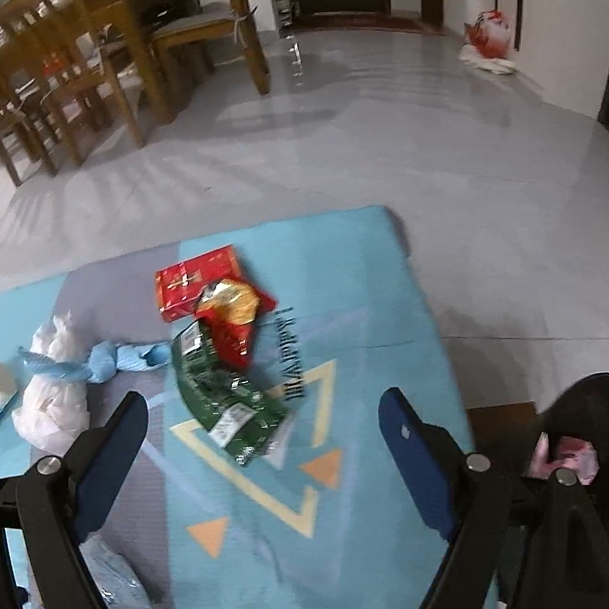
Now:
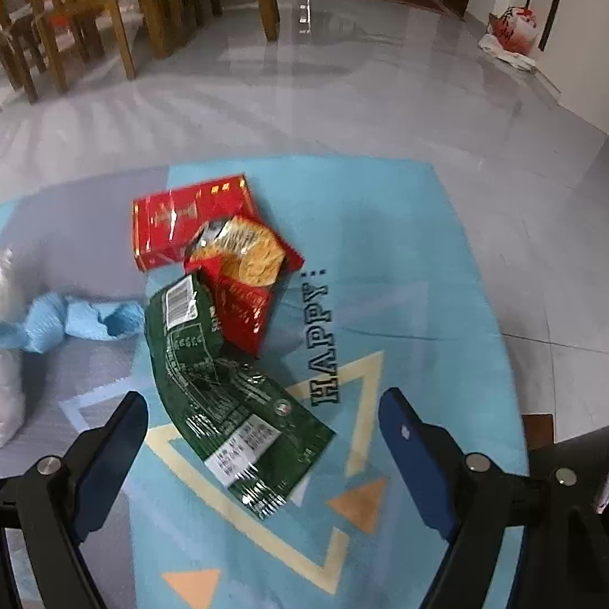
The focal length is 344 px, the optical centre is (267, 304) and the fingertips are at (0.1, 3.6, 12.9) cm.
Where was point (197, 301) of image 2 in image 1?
[201, 337]
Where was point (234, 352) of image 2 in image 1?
[227, 366]
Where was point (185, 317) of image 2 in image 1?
[193, 347]
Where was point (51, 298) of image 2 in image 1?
[105, 345]
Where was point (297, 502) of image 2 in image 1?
[278, 467]
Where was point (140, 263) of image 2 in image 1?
[165, 316]
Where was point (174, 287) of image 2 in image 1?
[187, 330]
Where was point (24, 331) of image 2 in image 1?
[88, 368]
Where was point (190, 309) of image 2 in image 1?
[196, 342]
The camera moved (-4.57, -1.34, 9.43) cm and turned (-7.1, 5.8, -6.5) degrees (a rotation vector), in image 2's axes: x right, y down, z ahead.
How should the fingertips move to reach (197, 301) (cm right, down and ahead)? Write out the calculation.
In image 1: (201, 337)
Lens distortion: small
Without the rotation = (201, 337) rotated by (7.1, -5.8, 6.5) degrees = (163, 285)
Parallax in x = 163 - 197 = -34 px
Pixels from centre = 163 - 267 = -104 px
Depth = (focal length * move right - pixels from centre * move ahead) / parallax = (344 * (-4.57) - (-104) * 9.43) / (-34) = (-1572.08 - (-980.72)) / (-34) = -591.36 / (-34) = 17.4 cm
Right of the camera = (x - centre x) * depth / focal length = (197 - 267) * 17.4 / 344 = -3.5 cm
Down from the camera = (y - centre y) * depth / focal length = (301 - 304) * 17.4 / 344 = -0.2 cm
Offset = (right, down, depth) - fingertips = (-3.5, -0.2, 17.4) - (0.1, 3.6, 12.9) = (-3.6, -3.8, 4.5) cm
Would the fingertips close on that exact spot? no
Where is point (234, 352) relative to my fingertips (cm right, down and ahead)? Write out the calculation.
In image 1: (227, 366)
Lens distortion: small
Without the rotation = (227, 366) rotated by (7.1, -5.8, 6.5) degrees = (188, 317)
Parallax in x = 188 - 234 = -46 px
Pixels from centre = 188 - 267 = -79 px
Depth = (focal length * move right - pixels from centre * move ahead) / parallax = (344 * (-4.57) - (-79) * 9.43) / (-46) = (-1572.08 - (-744.97)) / (-46) = -827.11 / (-46) = 18.0 cm
Right of the camera = (x - centre x) * depth / focal length = (234 - 267) * 18.0 / 344 = -1.7 cm
Down from the camera = (y - centre y) * depth / focal length = (352 - 304) * 18.0 / 344 = 2.5 cm
Offset = (right, down, depth) - fingertips = (-1.7, 2.5, 18.0) - (0.1, 3.6, 12.9) = (-1.8, -1.1, 5.1) cm
Would the fingertips close on that exact spot? no
